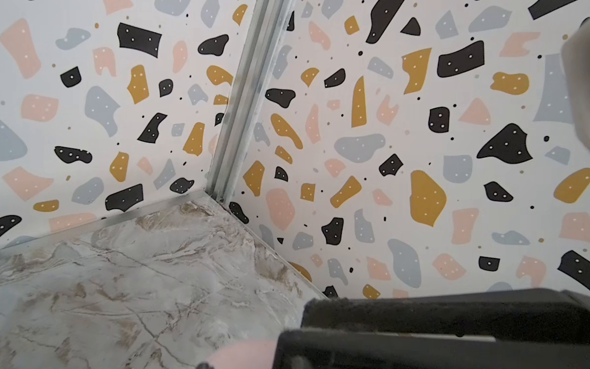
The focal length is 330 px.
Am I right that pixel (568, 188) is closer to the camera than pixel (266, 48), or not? yep
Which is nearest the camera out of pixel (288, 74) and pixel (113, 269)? pixel (113, 269)
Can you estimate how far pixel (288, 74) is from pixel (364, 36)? ~4.4 inches
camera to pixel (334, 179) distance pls ~18.8 inches
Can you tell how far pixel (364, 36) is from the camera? ~16.6 inches
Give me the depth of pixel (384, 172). ~17.6 inches
